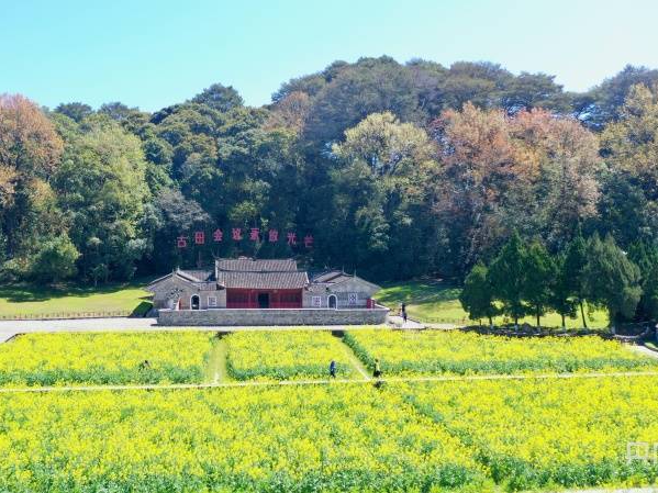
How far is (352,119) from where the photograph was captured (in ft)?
243

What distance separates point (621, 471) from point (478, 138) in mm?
44877

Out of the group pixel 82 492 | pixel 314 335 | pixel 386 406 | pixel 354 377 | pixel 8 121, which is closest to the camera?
pixel 82 492

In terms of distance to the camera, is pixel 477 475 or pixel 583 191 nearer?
pixel 477 475

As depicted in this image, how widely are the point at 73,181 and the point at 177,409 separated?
4664cm

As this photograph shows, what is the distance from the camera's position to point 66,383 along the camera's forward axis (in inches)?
1155

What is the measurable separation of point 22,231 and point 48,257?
7.18 m

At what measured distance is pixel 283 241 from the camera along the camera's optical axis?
7197 cm

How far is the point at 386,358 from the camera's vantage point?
33748 mm

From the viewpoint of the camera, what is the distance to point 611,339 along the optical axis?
3926 centimetres

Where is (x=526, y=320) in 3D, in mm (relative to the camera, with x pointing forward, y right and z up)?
(47690, 13811, -5151)

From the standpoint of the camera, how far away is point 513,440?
70.7 feet

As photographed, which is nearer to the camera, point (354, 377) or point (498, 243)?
point (354, 377)

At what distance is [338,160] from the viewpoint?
233 ft

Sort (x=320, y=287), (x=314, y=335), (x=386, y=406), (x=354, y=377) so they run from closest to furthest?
(x=386, y=406), (x=354, y=377), (x=314, y=335), (x=320, y=287)

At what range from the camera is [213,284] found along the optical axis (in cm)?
5078

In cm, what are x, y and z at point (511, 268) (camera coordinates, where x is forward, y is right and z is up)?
(4313, 1153, -139)

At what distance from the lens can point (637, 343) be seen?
39.6m

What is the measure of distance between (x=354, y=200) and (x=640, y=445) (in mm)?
49583

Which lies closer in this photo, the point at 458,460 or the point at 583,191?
the point at 458,460

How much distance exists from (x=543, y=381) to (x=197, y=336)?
20.1 m

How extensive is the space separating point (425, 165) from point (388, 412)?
141 ft

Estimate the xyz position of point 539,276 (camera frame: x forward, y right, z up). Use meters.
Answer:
(42.36, 13.08, -1.84)
